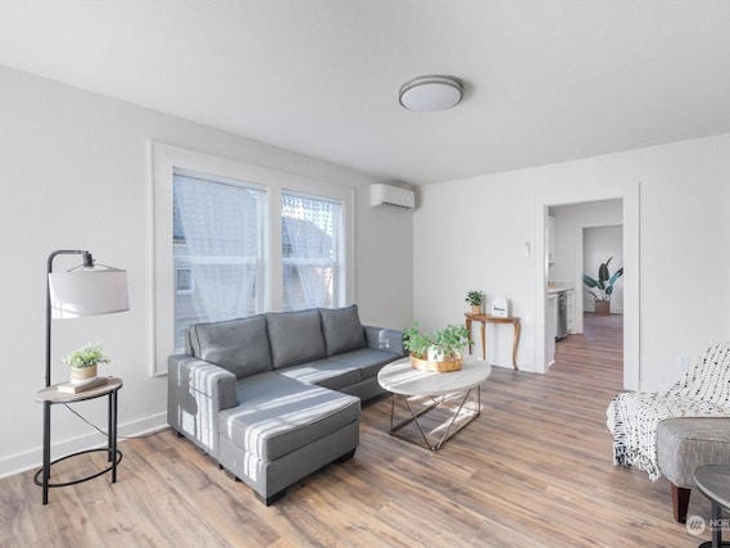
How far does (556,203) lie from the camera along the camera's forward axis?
4163 mm

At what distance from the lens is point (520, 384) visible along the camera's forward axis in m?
3.88

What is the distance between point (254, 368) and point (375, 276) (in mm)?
2268

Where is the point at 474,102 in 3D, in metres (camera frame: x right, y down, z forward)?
(0.80, -1.26, 2.59)

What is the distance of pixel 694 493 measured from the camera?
1.99 metres

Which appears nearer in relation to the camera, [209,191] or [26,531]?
[26,531]

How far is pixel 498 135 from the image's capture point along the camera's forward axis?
3.26m

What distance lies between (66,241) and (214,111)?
1.41 meters

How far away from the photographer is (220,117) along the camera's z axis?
9.60 feet

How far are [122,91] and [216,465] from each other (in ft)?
8.63

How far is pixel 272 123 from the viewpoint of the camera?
120 inches

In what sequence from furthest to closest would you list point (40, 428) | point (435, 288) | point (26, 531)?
point (435, 288) → point (40, 428) → point (26, 531)

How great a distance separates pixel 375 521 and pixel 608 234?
954 cm

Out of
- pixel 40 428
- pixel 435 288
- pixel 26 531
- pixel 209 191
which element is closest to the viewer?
pixel 26 531

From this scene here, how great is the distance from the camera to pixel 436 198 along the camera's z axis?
5.18 meters

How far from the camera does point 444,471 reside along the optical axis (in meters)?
2.23

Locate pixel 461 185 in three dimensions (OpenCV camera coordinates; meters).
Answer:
(1.34, -1.23, 4.92)

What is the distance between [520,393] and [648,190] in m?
2.43

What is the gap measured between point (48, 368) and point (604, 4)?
11.4ft

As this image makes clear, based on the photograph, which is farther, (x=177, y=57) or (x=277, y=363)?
(x=277, y=363)

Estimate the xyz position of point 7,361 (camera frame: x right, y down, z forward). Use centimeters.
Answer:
(-222, 54, 224)

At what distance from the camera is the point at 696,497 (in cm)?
195

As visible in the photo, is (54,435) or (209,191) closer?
(54,435)
